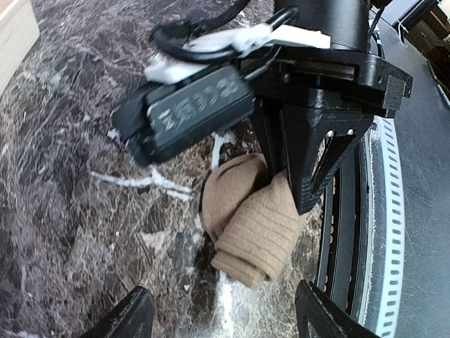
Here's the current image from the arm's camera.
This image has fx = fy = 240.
Q: Is the tan sock located at [242, 175] inside 40 mm of the manipulator's finger tips? (Y/N)
A: N.
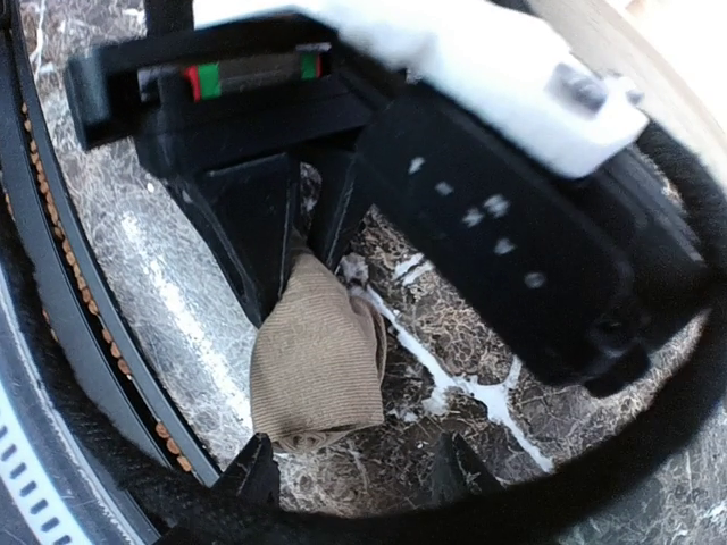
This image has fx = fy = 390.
Q: Is the plain tan ribbed sock located at [319, 354] inside 20 mm of the manipulator's finger tips? (Y/N)
A: N.
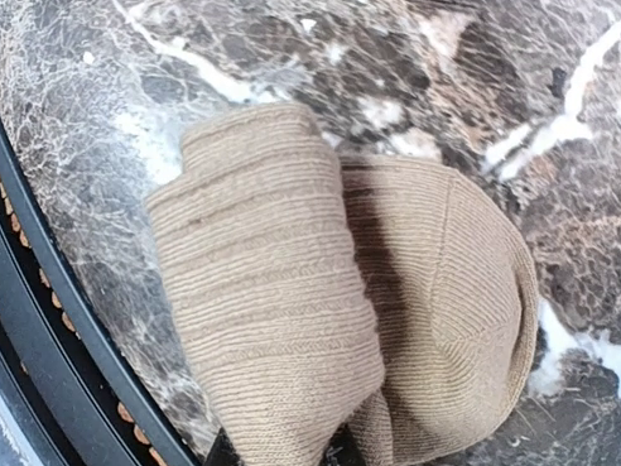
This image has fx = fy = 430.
Q: Is the tan ribbed sock located at [275, 317] inside 30 mm of the manipulator's finger tips? (Y/N)
A: N.
